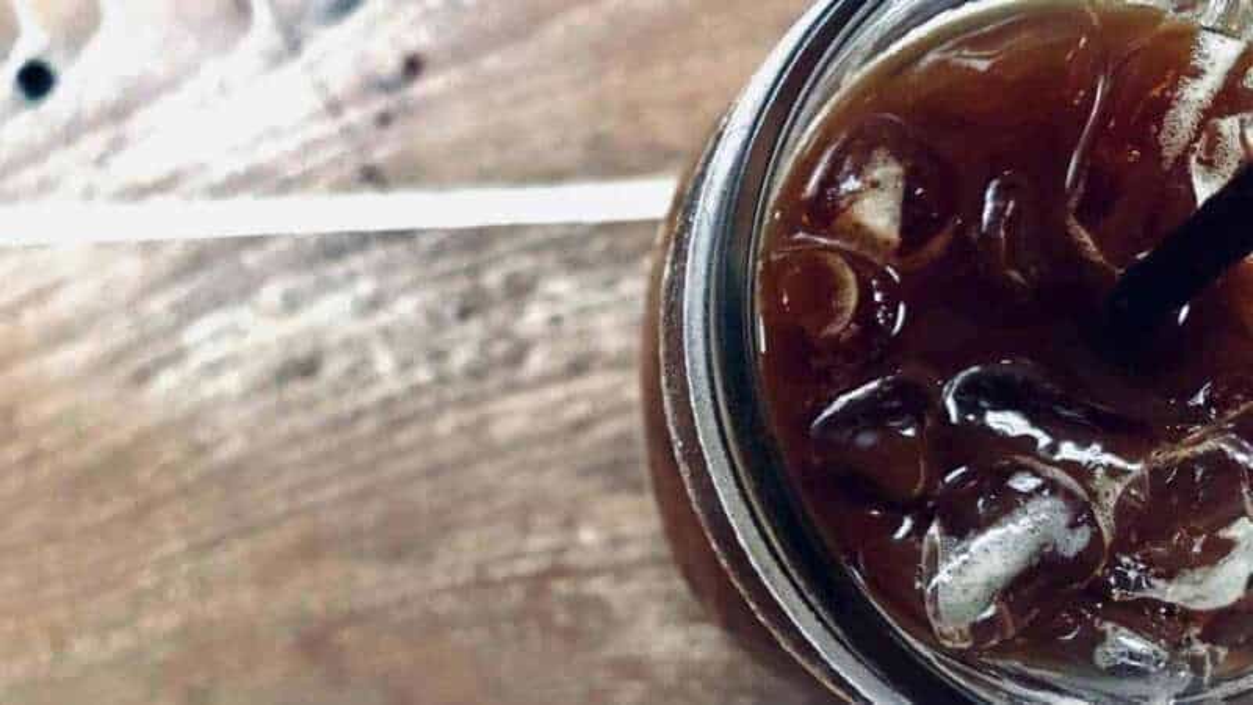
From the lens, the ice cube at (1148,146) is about 10.8 inches away.
